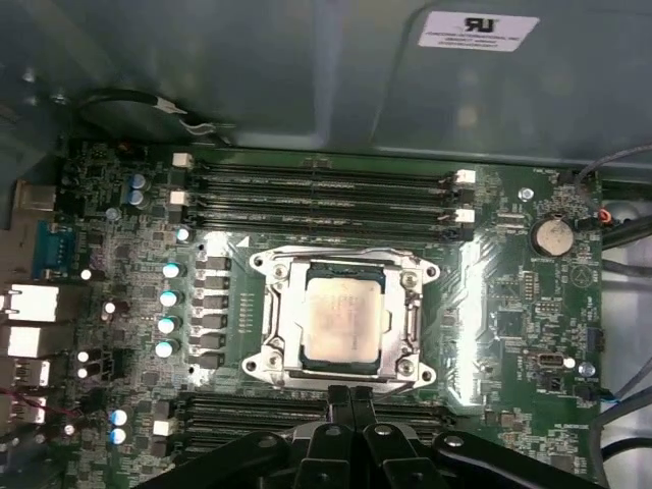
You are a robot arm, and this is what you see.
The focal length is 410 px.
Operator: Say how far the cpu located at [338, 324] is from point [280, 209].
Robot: around 6.9 cm
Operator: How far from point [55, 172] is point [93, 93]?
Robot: around 7.4 cm
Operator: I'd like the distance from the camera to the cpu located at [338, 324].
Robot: around 21.0 cm
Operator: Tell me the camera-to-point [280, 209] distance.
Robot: around 22.1 cm
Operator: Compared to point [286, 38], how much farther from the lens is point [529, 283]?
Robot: around 9.3 cm
